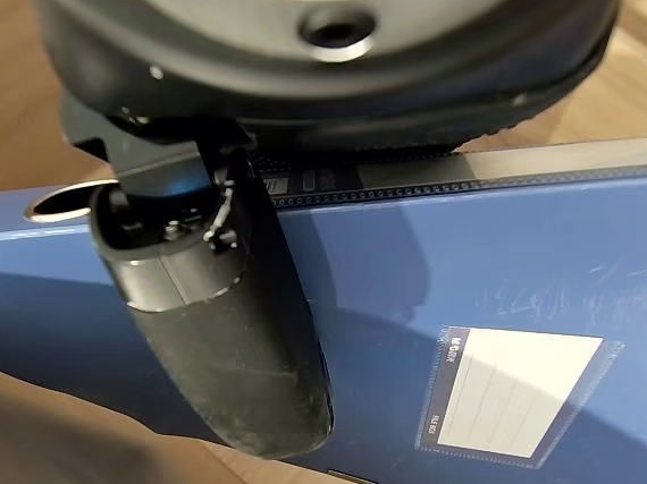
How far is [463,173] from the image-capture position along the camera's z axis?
0.244 feet

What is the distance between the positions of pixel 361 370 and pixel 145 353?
6.9 centimetres

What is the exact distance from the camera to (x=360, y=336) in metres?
0.094

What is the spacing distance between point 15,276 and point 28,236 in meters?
0.017

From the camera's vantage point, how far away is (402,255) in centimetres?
7.7

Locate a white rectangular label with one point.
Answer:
(512, 391)

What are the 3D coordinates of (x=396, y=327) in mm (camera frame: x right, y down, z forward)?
(20, 23, 91)

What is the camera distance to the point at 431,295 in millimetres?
83

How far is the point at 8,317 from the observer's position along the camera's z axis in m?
0.097

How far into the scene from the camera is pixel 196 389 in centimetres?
6.2

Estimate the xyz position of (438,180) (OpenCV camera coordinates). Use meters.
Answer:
(0.024, -0.013, 0.074)

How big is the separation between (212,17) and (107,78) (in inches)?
0.68

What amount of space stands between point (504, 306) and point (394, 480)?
0.114 metres

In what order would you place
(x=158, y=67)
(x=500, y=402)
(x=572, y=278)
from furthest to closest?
(x=500, y=402) > (x=572, y=278) > (x=158, y=67)

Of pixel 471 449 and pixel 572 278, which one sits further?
pixel 471 449

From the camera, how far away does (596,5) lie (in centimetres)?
4.6

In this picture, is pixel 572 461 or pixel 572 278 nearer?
pixel 572 278

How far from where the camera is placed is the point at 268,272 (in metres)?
0.057
